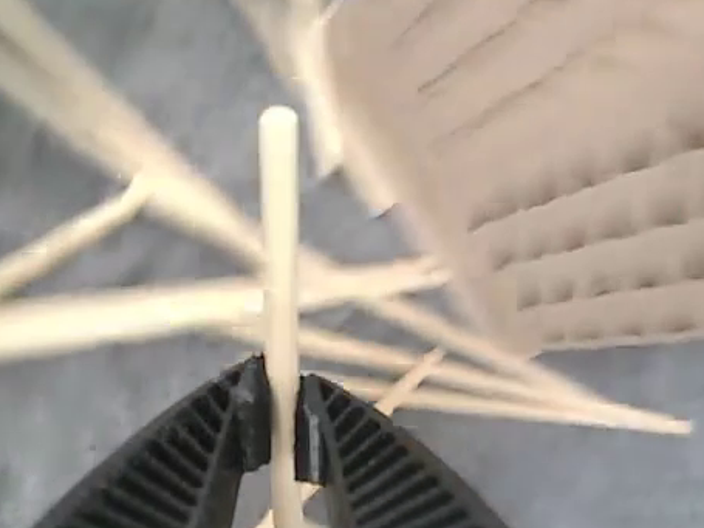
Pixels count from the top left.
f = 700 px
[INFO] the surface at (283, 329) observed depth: 0.13 metres
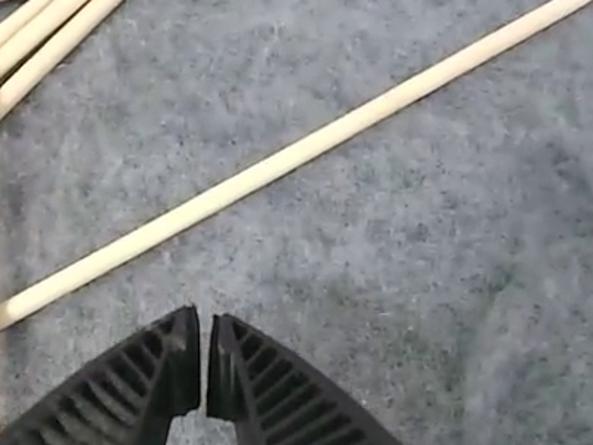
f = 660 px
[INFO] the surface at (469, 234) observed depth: 0.16 metres
